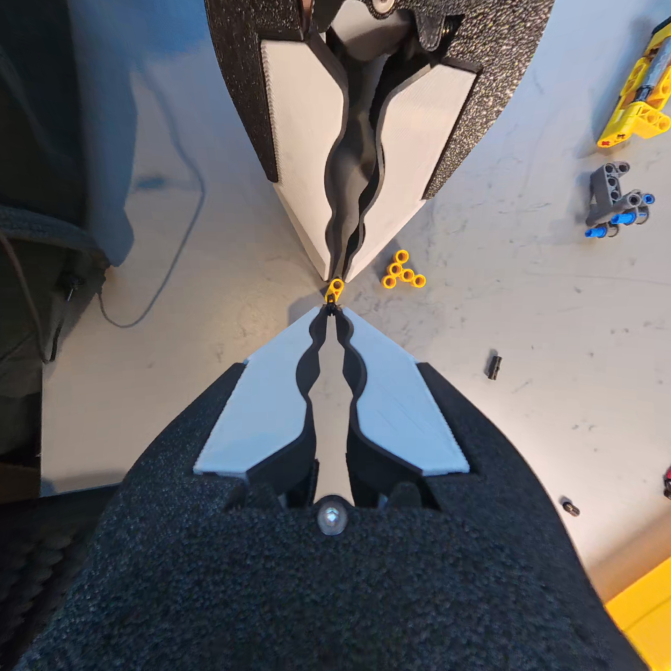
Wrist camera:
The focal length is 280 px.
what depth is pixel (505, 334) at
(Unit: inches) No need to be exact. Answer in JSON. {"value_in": 7}
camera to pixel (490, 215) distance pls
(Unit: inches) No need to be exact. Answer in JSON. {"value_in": 7}
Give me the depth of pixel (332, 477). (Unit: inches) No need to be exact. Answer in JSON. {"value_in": 8}
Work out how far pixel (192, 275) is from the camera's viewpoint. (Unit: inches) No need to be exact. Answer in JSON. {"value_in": 7}
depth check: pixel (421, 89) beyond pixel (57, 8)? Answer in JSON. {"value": false}
